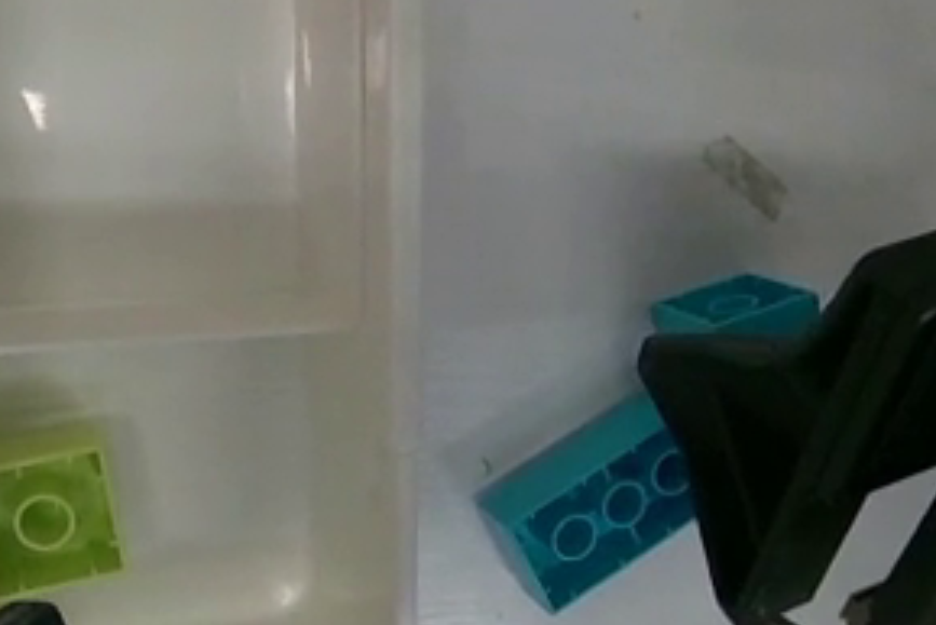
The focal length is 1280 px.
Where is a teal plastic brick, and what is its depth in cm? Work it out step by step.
Pixel: (600, 497)
Opposite edges: (555, 443), (633, 563)
Span in the image = √((633 − 555)² + (563 − 443)²) = 143 px
True span ≈ 3.8 cm
Depth = focal length × true span / span in the image = 1280 × 3.8 / 143 = 34.0 cm
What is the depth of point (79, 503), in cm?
28.4
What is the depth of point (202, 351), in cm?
30.2
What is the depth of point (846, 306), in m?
0.217
